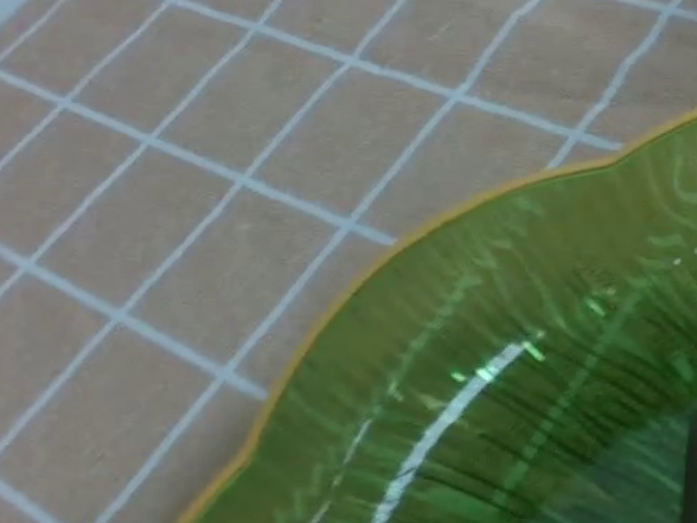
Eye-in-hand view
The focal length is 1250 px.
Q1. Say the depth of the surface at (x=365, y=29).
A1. 40.2 centimetres

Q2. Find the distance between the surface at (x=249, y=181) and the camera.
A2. 37.2 centimetres

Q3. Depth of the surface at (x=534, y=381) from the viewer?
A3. 25.7 centimetres

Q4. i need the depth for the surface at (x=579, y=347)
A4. 25.6 centimetres

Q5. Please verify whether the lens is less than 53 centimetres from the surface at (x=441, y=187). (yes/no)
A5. Yes

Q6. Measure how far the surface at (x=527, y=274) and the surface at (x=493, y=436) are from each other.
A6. 3.4 centimetres

